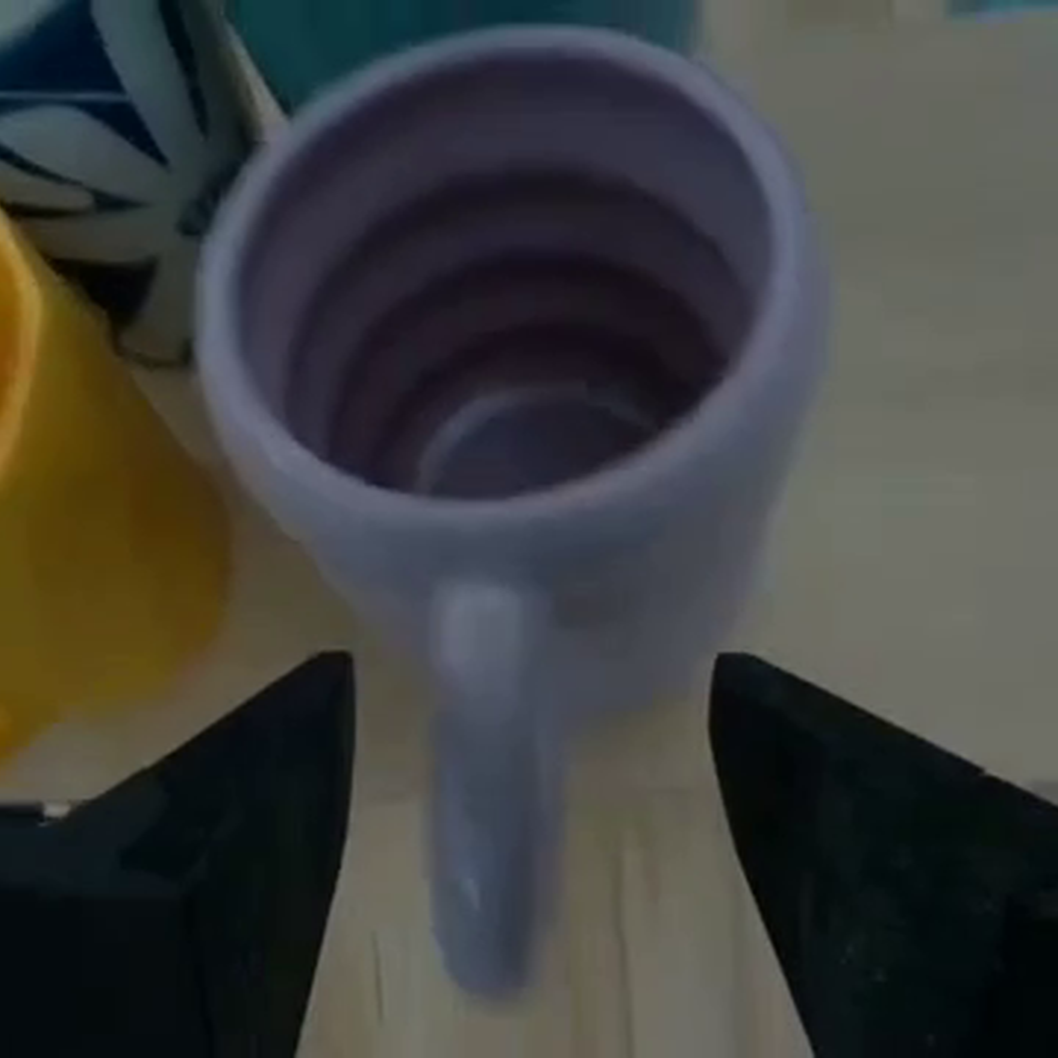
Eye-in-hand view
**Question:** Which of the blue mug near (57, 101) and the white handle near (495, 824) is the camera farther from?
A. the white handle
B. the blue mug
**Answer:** B.

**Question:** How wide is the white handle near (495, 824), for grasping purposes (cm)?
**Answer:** 1.5 cm

